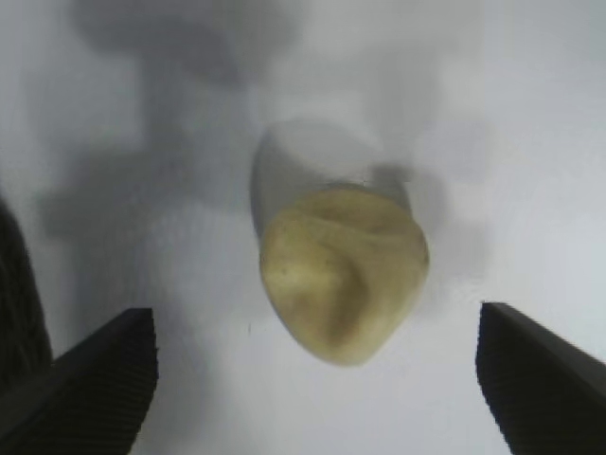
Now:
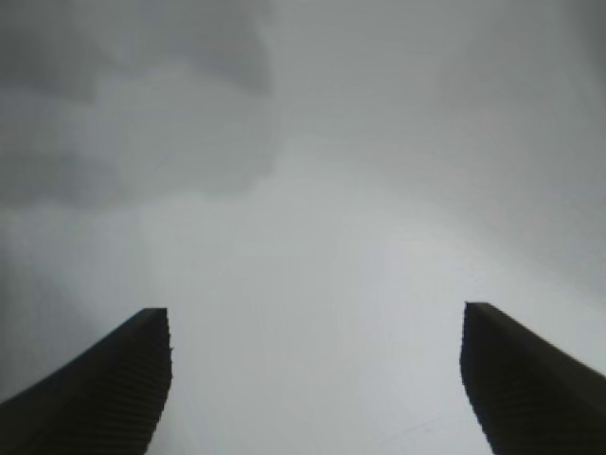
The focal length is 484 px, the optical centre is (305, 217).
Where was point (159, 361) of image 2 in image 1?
on the gripper
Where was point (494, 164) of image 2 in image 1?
out of view
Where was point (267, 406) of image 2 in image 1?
[378, 398]
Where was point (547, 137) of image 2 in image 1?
out of view
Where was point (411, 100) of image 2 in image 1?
out of view
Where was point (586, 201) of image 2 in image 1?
out of view
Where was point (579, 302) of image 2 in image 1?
out of view
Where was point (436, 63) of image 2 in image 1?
out of view
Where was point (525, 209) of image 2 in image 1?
out of view
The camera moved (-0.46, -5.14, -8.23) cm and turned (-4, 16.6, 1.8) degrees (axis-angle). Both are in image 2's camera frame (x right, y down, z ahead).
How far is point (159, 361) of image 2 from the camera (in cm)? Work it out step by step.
Same point in image 1: it moves with the camera, so can't triangulate
Estimated depth: about 11.4 cm
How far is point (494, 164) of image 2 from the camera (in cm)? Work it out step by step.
Same point in image 1: out of view, so can't triangulate
Estimated depth: about 26.0 cm
